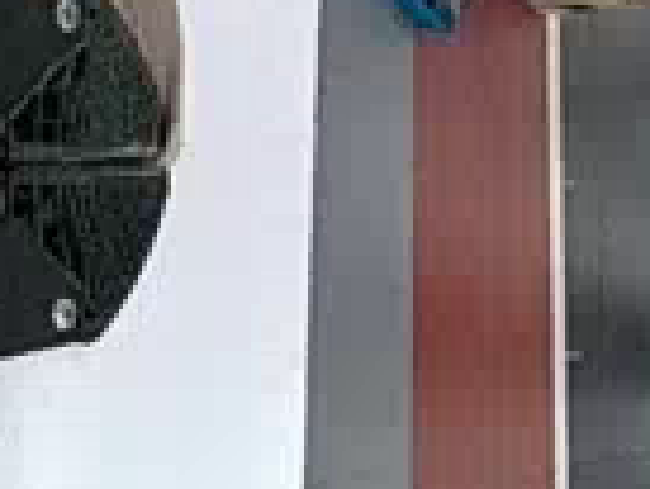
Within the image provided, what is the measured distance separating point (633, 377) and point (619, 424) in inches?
9.76

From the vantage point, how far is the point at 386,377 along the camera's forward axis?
7.029 ft

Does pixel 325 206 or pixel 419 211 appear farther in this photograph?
pixel 419 211

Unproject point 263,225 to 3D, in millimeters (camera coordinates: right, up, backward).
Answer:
(-22, 8, -399)

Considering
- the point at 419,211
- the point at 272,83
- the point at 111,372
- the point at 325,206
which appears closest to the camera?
the point at 111,372

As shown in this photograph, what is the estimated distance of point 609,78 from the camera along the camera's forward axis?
3.67m

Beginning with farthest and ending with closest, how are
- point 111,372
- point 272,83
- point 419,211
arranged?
point 419,211 > point 272,83 > point 111,372

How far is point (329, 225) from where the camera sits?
6.465ft

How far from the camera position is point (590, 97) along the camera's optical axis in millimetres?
3471

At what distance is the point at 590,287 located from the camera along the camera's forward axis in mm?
3335

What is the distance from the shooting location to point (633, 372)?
3647mm

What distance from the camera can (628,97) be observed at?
3.86m

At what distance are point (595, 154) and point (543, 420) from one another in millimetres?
1034

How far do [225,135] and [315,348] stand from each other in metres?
1.54

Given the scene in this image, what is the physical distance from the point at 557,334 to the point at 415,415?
900 mm

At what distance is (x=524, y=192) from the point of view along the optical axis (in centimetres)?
285.0

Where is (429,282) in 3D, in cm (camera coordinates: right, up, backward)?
(24.0, -8.4, -233.9)

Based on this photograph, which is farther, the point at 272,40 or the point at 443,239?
the point at 443,239

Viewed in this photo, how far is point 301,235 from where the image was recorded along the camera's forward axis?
42.0 cm

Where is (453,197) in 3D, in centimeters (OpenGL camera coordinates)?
(31.0, 11.4, -246.1)

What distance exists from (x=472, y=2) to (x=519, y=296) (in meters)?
0.80

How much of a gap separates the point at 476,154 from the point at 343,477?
971mm

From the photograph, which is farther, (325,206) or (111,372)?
(325,206)
